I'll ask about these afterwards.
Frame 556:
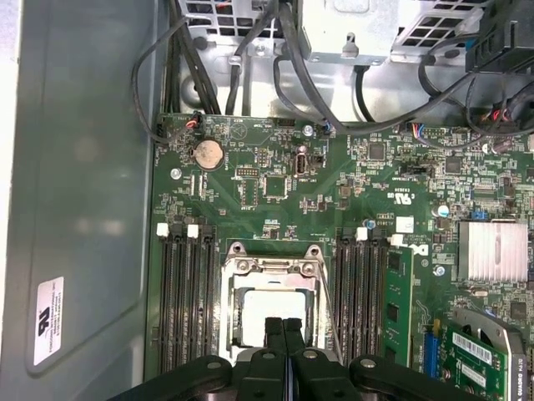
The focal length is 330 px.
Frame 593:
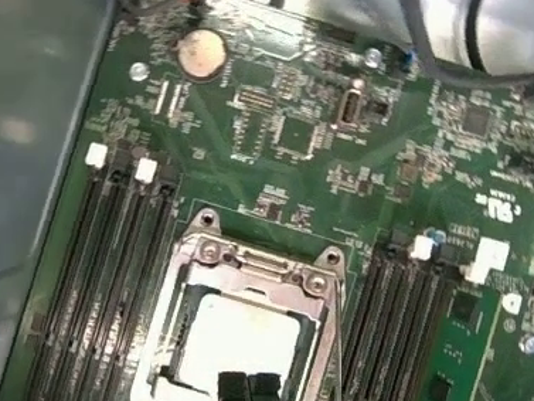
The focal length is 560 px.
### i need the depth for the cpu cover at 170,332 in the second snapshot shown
23.4 cm

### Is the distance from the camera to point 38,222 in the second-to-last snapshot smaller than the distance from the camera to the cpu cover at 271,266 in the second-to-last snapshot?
yes

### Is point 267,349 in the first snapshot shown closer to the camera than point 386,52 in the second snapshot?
yes

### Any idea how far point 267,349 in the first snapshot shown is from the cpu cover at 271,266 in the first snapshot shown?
11.6 cm

